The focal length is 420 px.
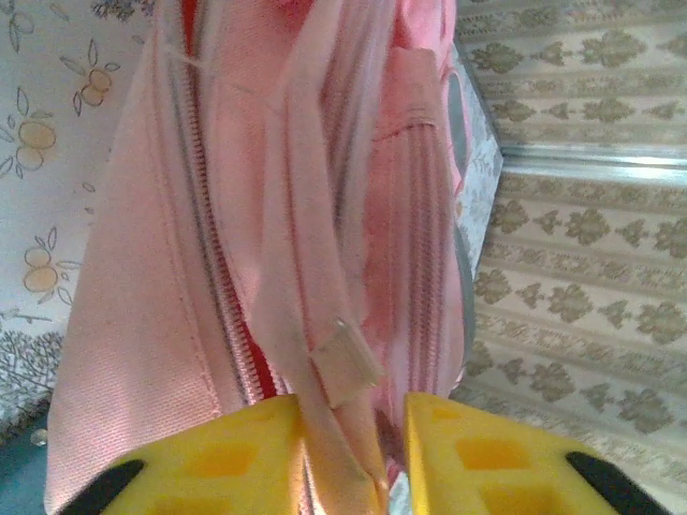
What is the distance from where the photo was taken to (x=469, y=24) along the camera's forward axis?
1.707ft

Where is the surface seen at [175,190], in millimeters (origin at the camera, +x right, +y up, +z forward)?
(-44, 17, 106)

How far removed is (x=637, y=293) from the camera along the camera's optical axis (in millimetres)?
683

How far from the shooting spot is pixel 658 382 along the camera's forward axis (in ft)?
2.105

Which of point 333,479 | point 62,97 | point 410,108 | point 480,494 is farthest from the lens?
point 62,97

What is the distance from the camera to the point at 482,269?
818mm

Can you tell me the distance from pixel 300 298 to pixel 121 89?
17.1 cm

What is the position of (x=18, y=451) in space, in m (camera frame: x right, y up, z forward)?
(-0.141, -0.083, 0.178)

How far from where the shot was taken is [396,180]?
104mm

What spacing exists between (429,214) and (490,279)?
75.1cm

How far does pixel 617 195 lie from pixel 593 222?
0.061 meters

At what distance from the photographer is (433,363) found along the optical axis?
0.333 ft

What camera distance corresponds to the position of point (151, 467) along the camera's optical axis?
0.062m

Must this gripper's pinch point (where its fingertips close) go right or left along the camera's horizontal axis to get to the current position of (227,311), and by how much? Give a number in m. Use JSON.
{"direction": "left", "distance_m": 0.032}

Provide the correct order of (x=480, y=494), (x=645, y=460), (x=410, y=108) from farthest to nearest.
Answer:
(x=645, y=460) > (x=410, y=108) > (x=480, y=494)

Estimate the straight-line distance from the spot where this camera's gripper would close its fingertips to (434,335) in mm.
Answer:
26

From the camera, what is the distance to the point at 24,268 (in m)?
0.176

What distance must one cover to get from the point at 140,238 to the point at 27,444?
0.139m

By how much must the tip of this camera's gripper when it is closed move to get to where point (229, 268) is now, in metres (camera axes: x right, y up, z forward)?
(-0.031, 0.032, 0.011)

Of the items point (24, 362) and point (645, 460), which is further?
point (645, 460)

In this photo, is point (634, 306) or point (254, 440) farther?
point (634, 306)

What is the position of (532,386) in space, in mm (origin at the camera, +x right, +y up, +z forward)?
(324, -225, 726)

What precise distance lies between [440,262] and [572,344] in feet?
2.376

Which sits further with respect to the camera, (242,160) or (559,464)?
(242,160)

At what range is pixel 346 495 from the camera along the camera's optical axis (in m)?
0.086

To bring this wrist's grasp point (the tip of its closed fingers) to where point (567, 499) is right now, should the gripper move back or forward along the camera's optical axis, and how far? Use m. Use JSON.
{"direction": "back", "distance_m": 0.039}

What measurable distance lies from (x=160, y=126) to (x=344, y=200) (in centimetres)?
5.4
